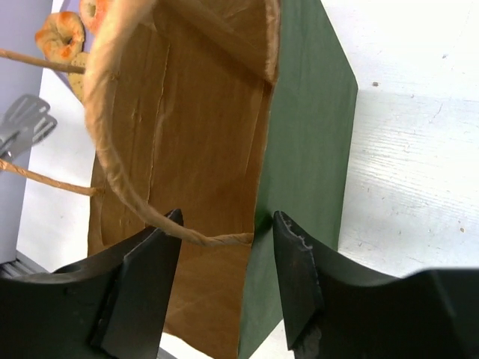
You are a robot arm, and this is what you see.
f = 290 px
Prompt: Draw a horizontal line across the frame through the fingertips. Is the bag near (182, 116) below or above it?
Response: Above

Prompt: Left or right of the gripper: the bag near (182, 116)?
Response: Left!

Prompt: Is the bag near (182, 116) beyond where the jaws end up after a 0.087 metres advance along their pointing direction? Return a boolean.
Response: true

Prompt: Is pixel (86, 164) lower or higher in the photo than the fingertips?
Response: Higher

